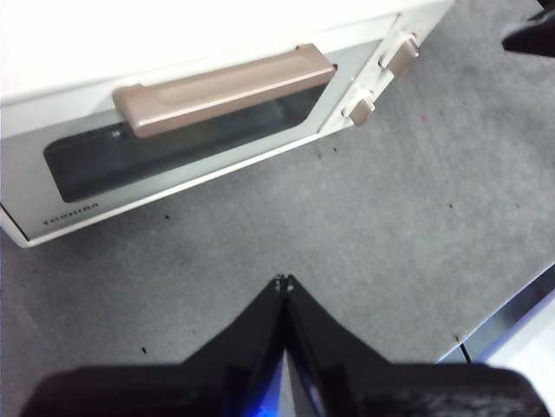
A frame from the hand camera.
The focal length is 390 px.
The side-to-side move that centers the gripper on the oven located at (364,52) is 0.06 m right.
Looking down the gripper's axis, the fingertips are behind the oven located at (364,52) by 0.24 m.
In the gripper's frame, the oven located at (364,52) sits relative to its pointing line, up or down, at 0.08 m up.
